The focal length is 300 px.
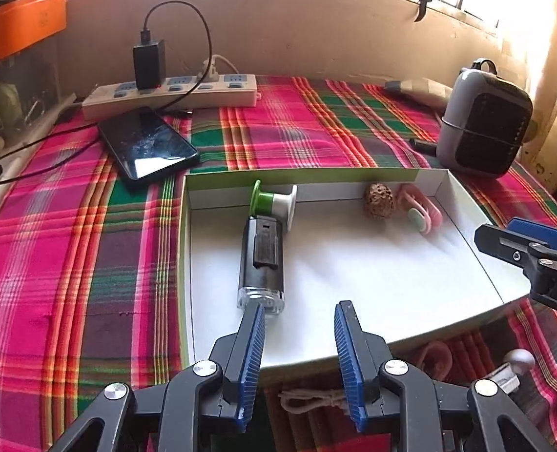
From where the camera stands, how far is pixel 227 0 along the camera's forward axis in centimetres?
40.7

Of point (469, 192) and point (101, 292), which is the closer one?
point (101, 292)

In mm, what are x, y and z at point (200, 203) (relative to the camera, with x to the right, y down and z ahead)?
(-62, -18, 232)

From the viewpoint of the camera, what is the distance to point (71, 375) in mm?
134

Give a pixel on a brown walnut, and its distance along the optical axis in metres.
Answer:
[378,200], 0.230 metres

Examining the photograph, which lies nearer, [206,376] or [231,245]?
[206,376]

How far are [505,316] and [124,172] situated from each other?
0.356 m

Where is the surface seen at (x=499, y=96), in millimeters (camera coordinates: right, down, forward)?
(242, -147, 244)

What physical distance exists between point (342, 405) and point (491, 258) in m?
0.178

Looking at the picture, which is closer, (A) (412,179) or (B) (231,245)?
(B) (231,245)

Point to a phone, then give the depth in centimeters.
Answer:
(148,144), 28.8 centimeters

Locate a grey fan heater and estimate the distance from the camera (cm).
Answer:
(484, 125), 27.0 cm

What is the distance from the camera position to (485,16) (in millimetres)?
453

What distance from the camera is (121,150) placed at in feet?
0.915

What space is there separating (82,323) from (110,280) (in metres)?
0.038

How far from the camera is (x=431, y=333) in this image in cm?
14.2

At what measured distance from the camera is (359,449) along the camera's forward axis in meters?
0.124

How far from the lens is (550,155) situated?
62.5 centimetres

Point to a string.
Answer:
[314, 402]

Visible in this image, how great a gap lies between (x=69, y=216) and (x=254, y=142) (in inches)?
8.01

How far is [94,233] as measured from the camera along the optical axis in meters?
0.212

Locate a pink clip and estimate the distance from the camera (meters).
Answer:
[424,210], 0.236 meters

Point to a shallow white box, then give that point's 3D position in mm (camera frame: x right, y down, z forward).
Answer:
[397, 283], at (86, 42, 203)
